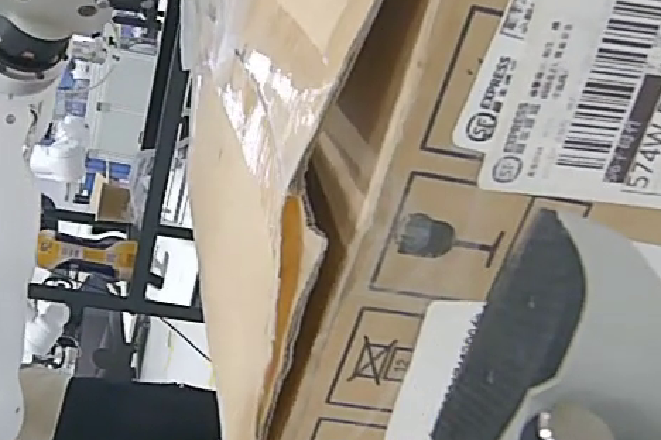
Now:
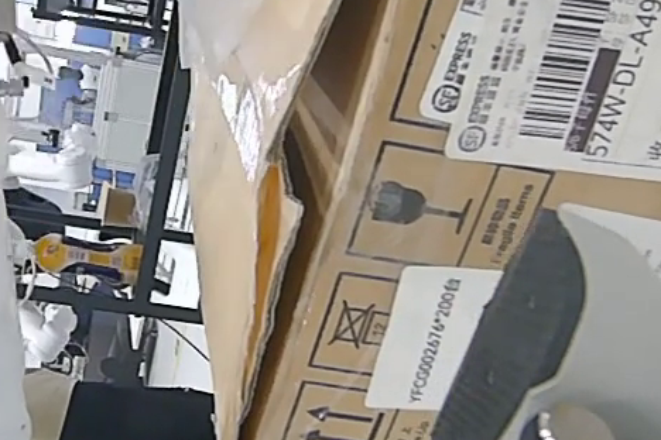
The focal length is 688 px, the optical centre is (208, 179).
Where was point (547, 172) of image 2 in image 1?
[584, 204]
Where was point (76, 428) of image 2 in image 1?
[71, 424]
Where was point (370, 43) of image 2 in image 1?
[401, 66]
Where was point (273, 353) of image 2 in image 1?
[289, 389]
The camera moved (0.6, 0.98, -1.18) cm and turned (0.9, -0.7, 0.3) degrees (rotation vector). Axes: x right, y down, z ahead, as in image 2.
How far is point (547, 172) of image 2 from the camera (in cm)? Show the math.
In image 1: (584, 204)
Lens distortion: small
Without the rotation = (584, 204) rotated by (-0.9, 0.7, -0.3) degrees = (595, 213)
Parallax in x = 595 - 547 = 48 px
Pixels from centre = 595 - 208 = 387 px
Depth = (focal length × move right - pixels from centre × move ahead) / parallax = (688 × 0.6 - 387 × (-1.18)) / 48 = (412.8 - (-456.66)) / 48 = 869.46 / 48 = 18.1 cm
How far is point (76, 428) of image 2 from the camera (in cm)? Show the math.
In image 1: (71, 424)
Lens distortion: small
Without the rotation = (71, 424) rotated by (-0.9, 0.7, -0.3) degrees = (80, 436)
Parallax in y = 436 - 428 = 8 px, too small to triangulate
Depth by eye ≈ 104.0 cm
